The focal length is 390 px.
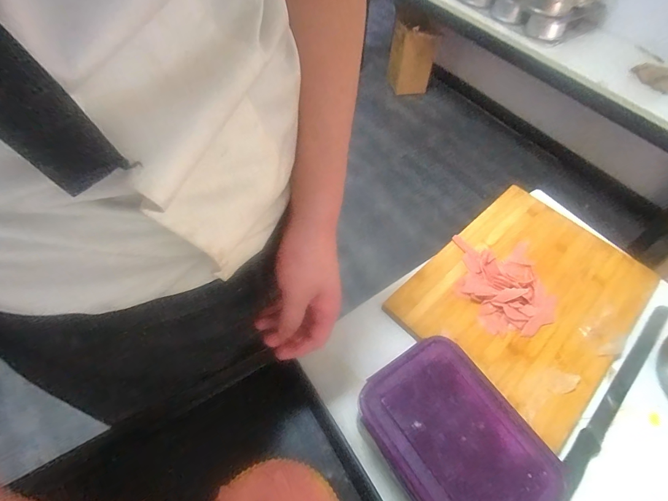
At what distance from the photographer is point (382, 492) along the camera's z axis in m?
0.455

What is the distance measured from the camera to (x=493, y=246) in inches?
27.04

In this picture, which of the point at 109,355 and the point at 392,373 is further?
the point at 392,373

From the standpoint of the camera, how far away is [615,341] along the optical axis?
575mm

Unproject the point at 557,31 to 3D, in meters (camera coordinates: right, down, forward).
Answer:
(0.873, -0.854, 1.489)

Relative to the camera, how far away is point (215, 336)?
0.434 m

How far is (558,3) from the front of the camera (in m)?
1.435

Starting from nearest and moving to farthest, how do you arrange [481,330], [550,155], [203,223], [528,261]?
1. [203,223]
2. [481,330]
3. [528,261]
4. [550,155]

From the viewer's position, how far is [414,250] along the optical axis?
181.6 cm

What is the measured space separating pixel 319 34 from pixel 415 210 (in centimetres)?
163.5

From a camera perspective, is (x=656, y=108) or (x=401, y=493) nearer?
(x=401, y=493)

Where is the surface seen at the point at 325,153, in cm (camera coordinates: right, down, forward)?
(-0.8, -9.0, 36.3)

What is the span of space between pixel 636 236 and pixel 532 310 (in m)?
1.698

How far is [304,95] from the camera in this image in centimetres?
35.3

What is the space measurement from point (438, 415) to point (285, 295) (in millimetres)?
213

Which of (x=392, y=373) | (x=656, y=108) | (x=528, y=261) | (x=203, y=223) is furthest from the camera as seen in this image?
(x=656, y=108)

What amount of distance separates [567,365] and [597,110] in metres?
1.524

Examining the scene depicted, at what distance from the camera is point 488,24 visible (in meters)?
1.661

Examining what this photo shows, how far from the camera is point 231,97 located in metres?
0.234

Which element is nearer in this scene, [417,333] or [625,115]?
[417,333]

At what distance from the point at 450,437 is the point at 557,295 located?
1.120 feet

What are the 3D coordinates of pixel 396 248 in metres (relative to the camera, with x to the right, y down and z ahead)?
(0.298, -0.007, 1.845)

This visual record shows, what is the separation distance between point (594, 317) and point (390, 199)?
4.666 ft
